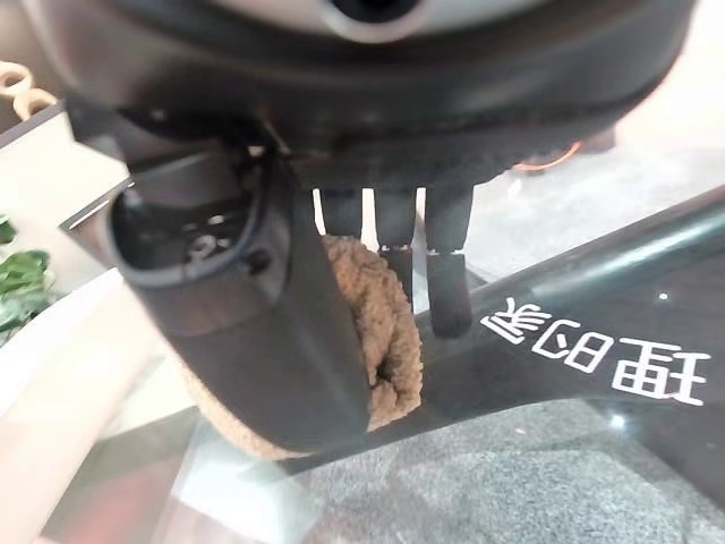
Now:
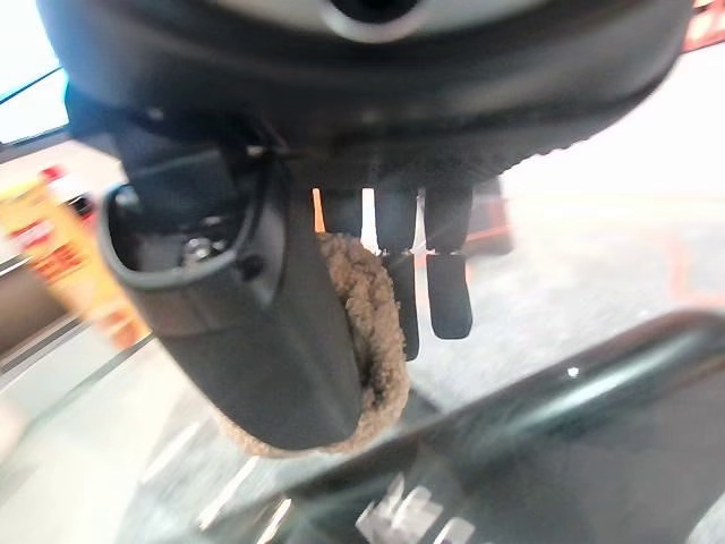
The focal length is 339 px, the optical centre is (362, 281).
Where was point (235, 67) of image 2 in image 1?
on the gripper
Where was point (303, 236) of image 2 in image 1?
on the gripper
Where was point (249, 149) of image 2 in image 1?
on the gripper
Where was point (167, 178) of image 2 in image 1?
on the gripper
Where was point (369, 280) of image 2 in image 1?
moved
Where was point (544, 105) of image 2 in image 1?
on the gripper
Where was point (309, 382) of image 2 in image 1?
on the gripper
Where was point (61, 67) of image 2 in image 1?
on the gripper
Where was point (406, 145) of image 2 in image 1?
on the gripper
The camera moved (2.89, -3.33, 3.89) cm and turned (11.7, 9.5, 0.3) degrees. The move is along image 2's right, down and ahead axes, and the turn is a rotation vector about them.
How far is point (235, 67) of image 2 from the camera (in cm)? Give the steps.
Same point in image 1: it moves with the camera, so can't triangulate
Depth by eye: about 4.6 cm
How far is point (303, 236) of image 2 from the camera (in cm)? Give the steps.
Same point in image 1: it moves with the camera, so can't triangulate
Depth by eye: about 6.4 cm
